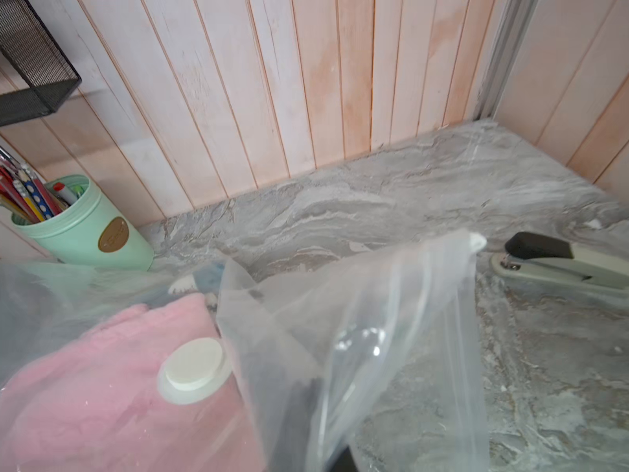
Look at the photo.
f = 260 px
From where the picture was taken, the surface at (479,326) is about 33.7 cm away.
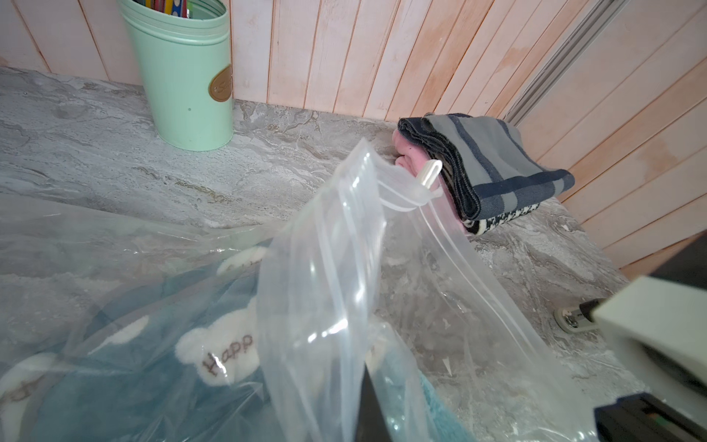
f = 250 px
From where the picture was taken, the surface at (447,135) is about 38.5 cm away.
